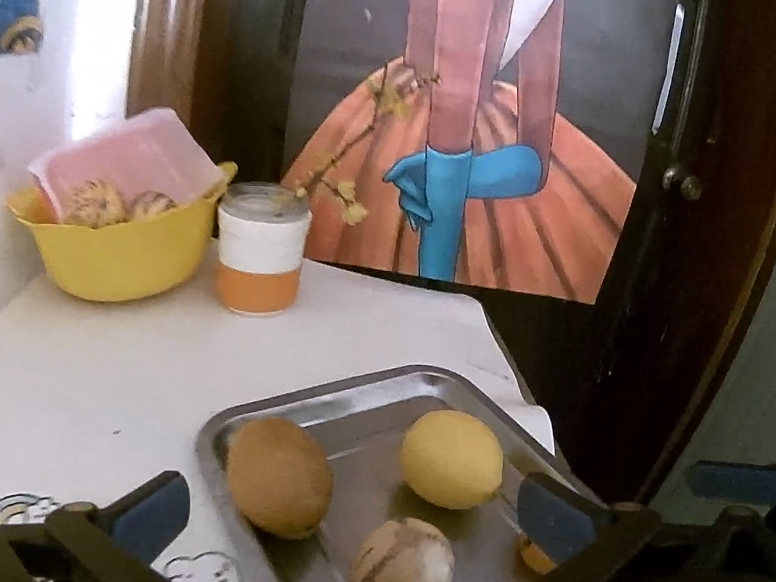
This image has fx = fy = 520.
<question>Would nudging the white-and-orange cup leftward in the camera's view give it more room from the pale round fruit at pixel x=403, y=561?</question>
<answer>yes</answer>
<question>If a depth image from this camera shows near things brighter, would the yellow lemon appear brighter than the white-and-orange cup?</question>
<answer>yes</answer>
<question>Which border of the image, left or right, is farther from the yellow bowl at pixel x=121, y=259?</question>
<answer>right</answer>
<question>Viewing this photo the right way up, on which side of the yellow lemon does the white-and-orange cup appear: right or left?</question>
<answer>left</answer>
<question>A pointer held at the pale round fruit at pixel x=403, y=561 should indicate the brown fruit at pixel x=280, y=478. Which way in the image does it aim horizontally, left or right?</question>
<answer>left</answer>
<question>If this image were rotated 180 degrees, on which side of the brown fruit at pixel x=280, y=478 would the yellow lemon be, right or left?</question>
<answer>left</answer>
